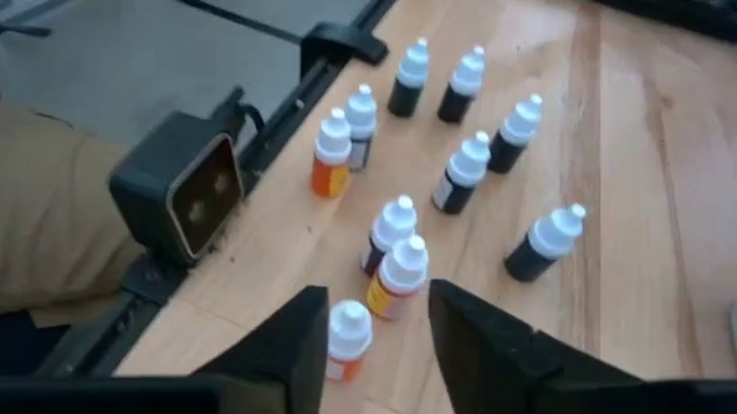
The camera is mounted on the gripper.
- If I tell a helper to swap the orange-filled bottle located at <332, 144> with the small bottle located at <547, 244>, in which direction would they carry the small bottle located at <547, 244> across the image, right or left?
- left
- Would a gripper starting at the right edge of the image have more or less risk of hitting the round white cap located at <520, 124> than one at the left edge?
- more
- Would sliding the orange-filled bottle located at <332, 144> leftward in the image start closing the horizontal gap to the small bottle located at <547, 244>?
- no
